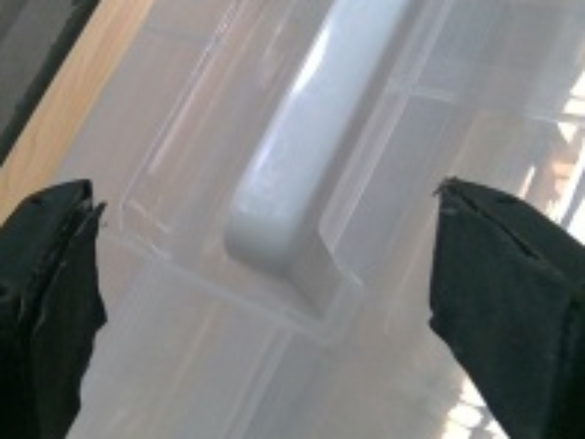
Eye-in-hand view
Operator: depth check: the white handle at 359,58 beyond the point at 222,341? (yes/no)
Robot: No
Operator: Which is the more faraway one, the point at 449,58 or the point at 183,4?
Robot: The point at 183,4
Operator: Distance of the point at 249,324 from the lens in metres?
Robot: Approximately 0.347 metres
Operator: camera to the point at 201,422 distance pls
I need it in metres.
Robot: Approximately 0.335 metres
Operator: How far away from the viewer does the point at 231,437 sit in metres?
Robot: Approximately 0.326 metres
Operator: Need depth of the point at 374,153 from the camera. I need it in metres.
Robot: Approximately 0.357 metres
